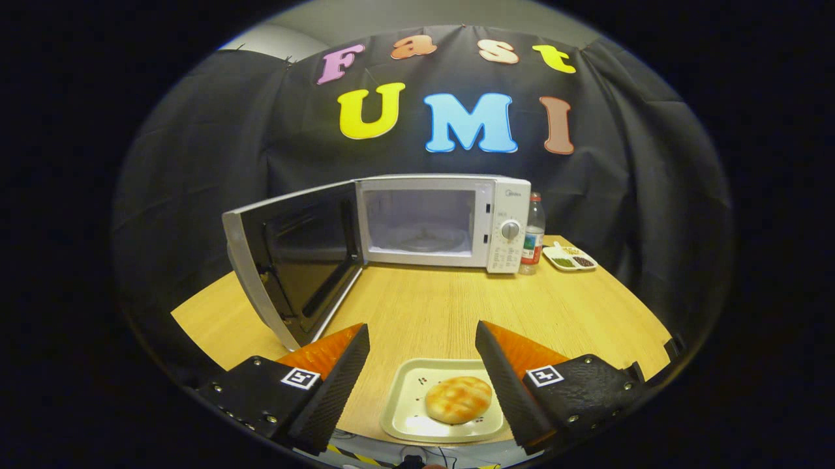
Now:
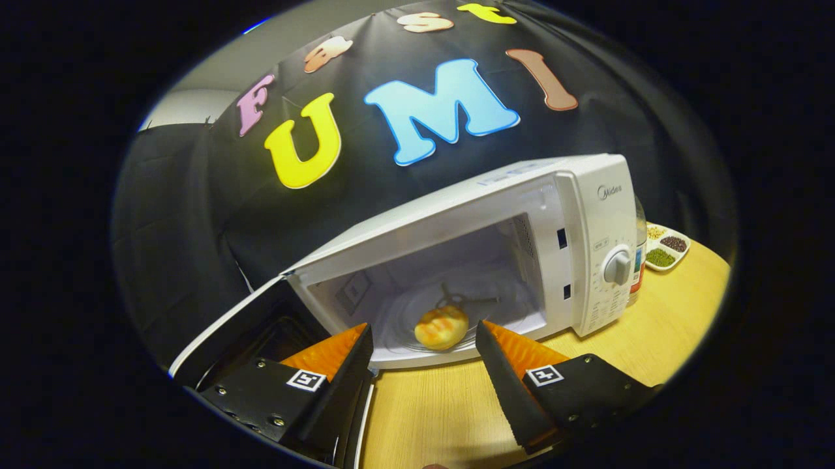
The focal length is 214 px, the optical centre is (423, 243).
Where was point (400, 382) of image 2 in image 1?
[379, 272]
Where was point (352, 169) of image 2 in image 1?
[395, 140]
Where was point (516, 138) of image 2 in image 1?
[509, 161]
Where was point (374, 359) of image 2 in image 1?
[370, 251]
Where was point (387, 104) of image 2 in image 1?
[437, 108]
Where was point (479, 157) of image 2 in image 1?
[476, 164]
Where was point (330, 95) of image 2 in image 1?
[402, 85]
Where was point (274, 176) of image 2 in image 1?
[336, 124]
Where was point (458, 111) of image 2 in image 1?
[480, 130]
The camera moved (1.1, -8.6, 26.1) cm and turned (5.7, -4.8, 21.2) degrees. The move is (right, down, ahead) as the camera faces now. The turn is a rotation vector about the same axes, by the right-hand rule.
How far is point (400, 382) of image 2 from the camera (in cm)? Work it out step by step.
Match in image 1: (379, 272)
Lens distortion: too large to triangulate
Depth by eye: about 25.8 cm
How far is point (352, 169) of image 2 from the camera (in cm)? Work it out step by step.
Match in image 1: (395, 140)
Lens distortion: too large to triangulate
Depth by eye: about 53.7 cm
